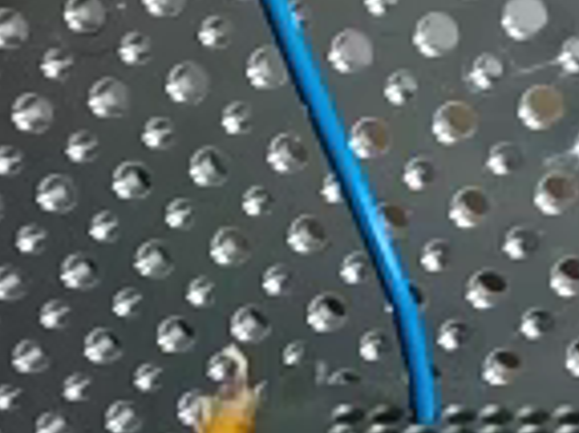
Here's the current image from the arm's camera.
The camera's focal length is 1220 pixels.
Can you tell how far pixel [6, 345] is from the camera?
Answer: 32.4 cm
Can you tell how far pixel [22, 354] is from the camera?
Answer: 32.4 cm
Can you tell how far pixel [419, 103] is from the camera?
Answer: 27.6 cm
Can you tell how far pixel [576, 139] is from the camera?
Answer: 26.8 cm
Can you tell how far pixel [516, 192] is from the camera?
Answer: 27.4 cm
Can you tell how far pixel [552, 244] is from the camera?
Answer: 27.5 cm
